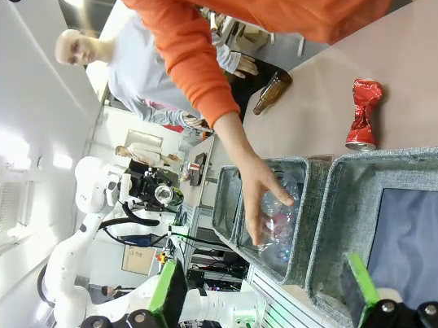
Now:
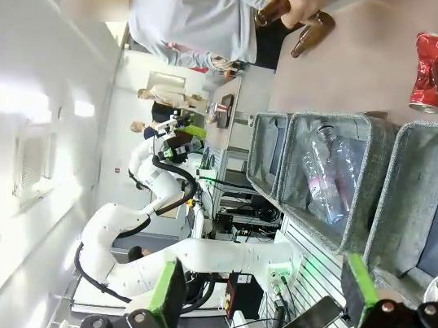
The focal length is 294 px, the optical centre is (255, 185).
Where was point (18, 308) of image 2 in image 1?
out of view
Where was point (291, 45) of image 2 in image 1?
[254, 103]
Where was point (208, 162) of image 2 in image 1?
[180, 219]
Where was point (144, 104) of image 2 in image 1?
[121, 161]
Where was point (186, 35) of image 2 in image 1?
[159, 92]
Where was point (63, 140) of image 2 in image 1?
[41, 189]
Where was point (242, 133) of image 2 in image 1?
[213, 191]
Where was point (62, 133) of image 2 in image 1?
[40, 182]
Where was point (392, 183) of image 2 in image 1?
[328, 213]
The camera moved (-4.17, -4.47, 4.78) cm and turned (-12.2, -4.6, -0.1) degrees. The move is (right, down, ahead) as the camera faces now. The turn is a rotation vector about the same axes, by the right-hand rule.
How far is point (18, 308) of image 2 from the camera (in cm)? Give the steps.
Same point in image 1: out of view, so can't triangulate
Estimated depth ≈ 205.7 cm
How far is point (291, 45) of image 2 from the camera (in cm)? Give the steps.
Same point in image 1: (254, 103)
Lens distortion: too large to triangulate
Estimated depth ≈ 96.3 cm
